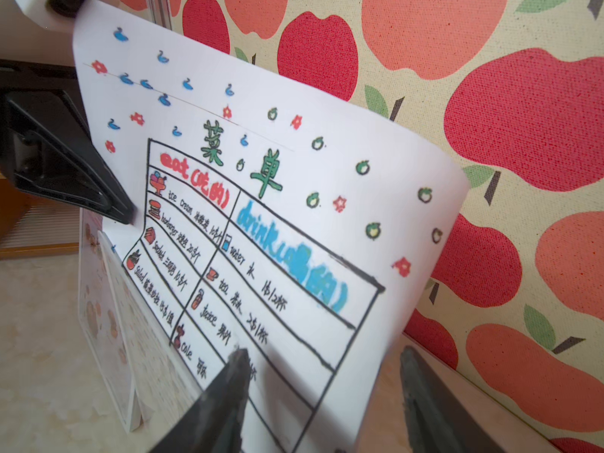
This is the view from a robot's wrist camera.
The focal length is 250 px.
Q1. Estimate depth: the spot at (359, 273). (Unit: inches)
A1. Around 3.9 inches

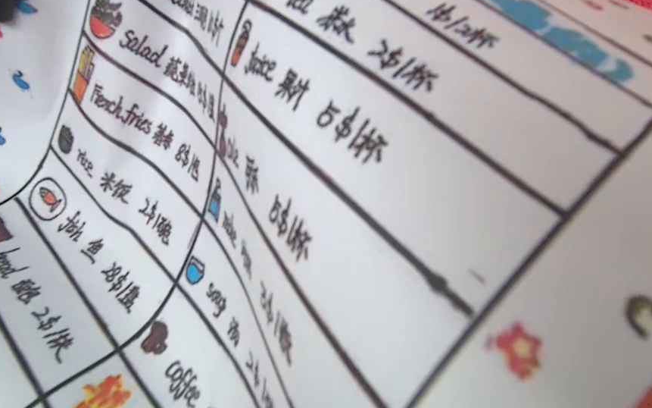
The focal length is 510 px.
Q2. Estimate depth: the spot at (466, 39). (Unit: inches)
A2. Around 3.8 inches

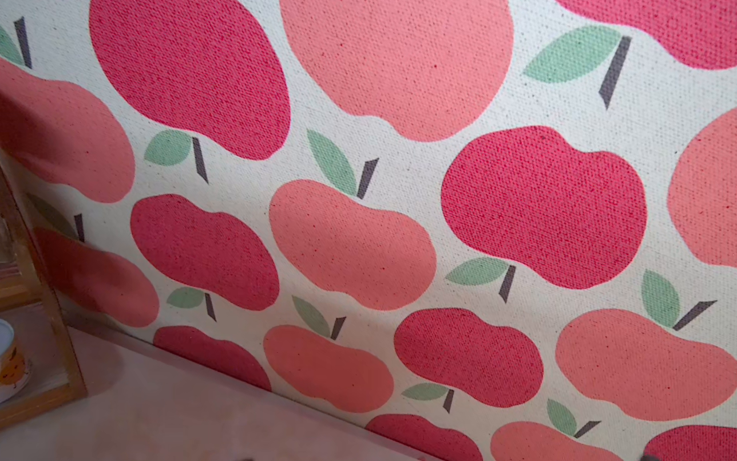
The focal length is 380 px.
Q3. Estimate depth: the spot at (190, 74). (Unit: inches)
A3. Around 16.2 inches

